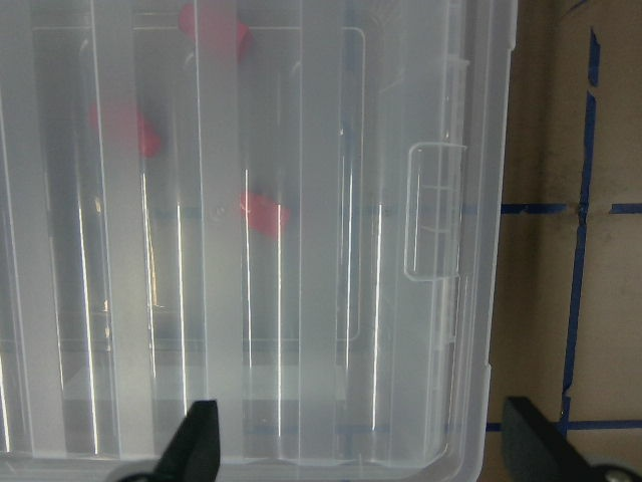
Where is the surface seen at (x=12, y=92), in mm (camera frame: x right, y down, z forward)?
(-189, -87, 277)

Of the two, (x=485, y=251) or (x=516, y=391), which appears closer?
(x=485, y=251)

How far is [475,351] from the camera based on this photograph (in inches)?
12.17

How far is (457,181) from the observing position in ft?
0.952

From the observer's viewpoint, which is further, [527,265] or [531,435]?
[527,265]

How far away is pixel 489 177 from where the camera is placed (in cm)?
29.1

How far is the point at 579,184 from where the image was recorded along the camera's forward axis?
465mm

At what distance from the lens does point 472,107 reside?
284 millimetres

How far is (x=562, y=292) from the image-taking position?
483 millimetres

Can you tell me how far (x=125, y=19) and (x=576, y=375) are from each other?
528 mm

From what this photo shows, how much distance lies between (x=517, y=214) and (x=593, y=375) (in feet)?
0.650

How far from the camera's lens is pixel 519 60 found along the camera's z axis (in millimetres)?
444

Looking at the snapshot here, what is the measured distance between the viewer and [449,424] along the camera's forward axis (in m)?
0.317

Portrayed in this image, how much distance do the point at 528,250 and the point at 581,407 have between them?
188mm

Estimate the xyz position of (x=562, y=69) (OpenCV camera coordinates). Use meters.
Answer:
(0.227, -0.162, 0.446)

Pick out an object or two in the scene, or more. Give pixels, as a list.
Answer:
- ribbed lid (301, 301)

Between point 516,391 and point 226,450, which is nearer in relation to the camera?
point 226,450

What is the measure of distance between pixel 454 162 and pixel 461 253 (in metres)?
0.058
